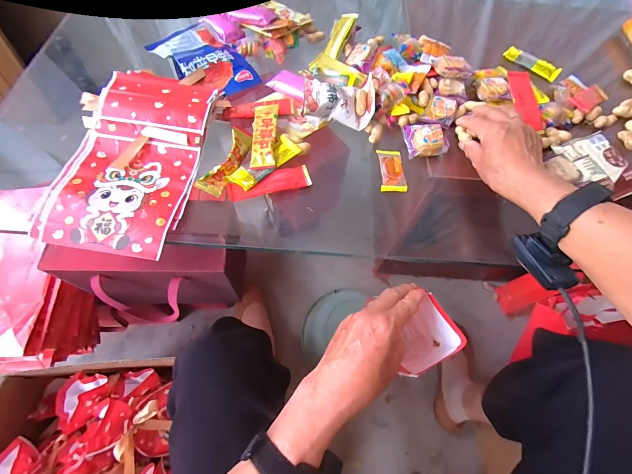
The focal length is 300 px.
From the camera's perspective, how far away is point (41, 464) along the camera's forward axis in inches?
17.65

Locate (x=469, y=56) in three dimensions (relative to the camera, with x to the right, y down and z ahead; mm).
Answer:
(452, -530, 891)

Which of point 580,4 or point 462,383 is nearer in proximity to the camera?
point 462,383

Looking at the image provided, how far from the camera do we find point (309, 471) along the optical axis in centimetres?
24.9

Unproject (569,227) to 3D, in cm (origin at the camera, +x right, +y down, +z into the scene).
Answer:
(24.4, -0.9, 29.2)

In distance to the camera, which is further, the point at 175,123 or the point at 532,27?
the point at 532,27

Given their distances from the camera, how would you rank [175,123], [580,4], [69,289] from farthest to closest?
[580,4] → [69,289] → [175,123]

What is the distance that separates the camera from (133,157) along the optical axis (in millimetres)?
408

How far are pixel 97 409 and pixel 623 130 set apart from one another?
0.891 metres

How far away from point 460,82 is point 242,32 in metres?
0.380

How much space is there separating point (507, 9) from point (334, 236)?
72.0cm

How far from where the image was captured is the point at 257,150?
407mm

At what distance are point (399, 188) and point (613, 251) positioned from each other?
220mm

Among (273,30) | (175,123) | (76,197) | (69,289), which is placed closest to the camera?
(76,197)

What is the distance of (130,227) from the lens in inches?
14.20

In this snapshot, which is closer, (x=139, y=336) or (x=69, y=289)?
(x=69, y=289)

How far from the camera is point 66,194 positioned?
37.8 cm

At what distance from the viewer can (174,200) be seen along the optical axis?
1.243ft

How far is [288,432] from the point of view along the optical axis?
257 millimetres

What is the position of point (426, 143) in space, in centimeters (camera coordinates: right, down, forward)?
(15.4, -13.1, 42.3)

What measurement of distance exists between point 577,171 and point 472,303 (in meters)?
0.502

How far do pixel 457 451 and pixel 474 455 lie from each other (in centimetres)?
3.4

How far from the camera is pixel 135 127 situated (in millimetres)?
415
